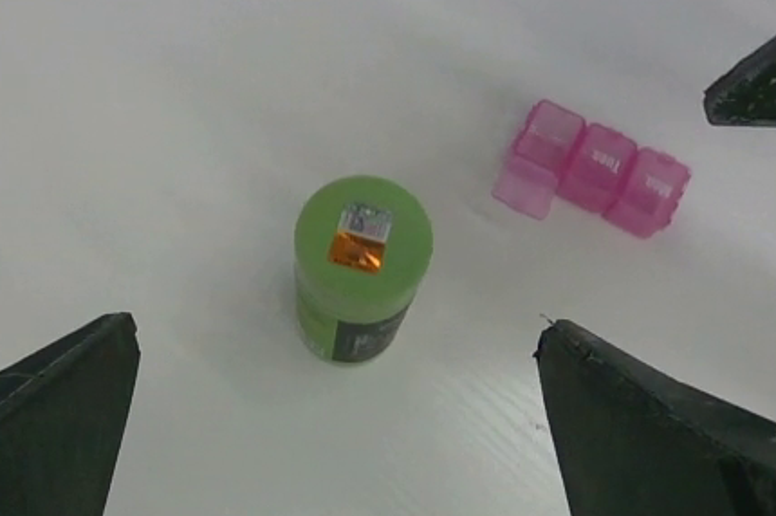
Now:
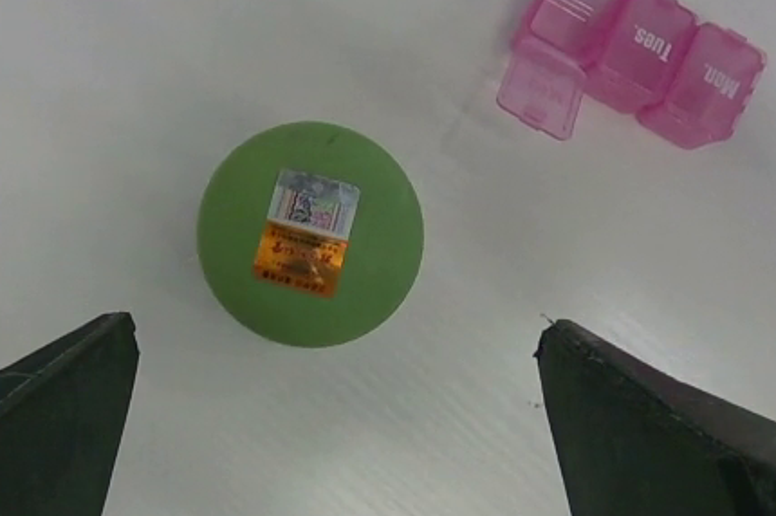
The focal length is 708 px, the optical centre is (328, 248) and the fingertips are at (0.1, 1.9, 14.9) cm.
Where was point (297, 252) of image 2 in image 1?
[355, 248]
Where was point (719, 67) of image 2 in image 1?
[656, 176]
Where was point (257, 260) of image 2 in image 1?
[331, 252]
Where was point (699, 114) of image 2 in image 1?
[645, 209]
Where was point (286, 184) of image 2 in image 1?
[348, 209]
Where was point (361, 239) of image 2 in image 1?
[394, 244]
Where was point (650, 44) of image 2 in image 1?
[604, 161]
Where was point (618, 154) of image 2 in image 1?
[589, 240]
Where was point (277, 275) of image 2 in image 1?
[342, 260]
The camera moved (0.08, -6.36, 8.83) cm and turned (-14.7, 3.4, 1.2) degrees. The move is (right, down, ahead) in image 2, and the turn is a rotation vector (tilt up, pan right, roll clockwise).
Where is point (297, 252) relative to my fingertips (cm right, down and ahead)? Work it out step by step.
In image 1: (355, 248)
Lens distortion: small
Without the rotation = (355, 248) rotated by (14.7, -3.4, -1.2) degrees = (311, 62)
Parallax in y = 62 - 252 = -190 px
Pixels from centre = 62 - 248 = -186 px
Depth = (focal length * move down - pixels from centre * move ahead) / parallax = (708 * (-6.36) - (-186) * 8.83) / (-190) = (-4502.88 - (-1642.38)) / (-190) = -2860.5 / (-190) = 15.1 cm
Right of the camera = (x - centre x) * depth / focal length = (297 - 328) * 15.1 / 708 = -0.7 cm
Down from the camera = (y - centre y) * depth / focal length = (252 - 248) * 15.1 / 708 = 0.1 cm
Offset = (right, down, depth) - fingertips = (-0.7, 0.1, 15.1) - (0.1, 1.9, 14.9) = (-0.8, -1.8, 0.2) cm
If I closed now, would that point be between the fingertips? maybe
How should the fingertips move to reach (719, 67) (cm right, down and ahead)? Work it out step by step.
In image 1: (656, 176)
Lens distortion: small
Without the rotation = (656, 176) rotated by (14.7, -3.4, -1.2) degrees = (621, -19)
Parallax in x = 621 - 719 = -98 px
Pixels from centre = 621 - 328 = 293 px
Depth = (focal length * move right - pixels from centre * move ahead) / parallax = (708 * 0.08 - 293 * 8.83) / (-98) = (56.64 - 2587.19) / (-98) = -2530.55 / (-98) = 25.8 cm
Right of the camera ≈ 14.4 cm
Down from the camera ≈ -6.7 cm
Offset = (right, down, depth) - fingertips = (14.4, -6.7, 25.8) - (0.1, 1.9, 14.9) = (14.3, -8.6, 10.9) cm
If I closed now, would that point be between the fingertips? no
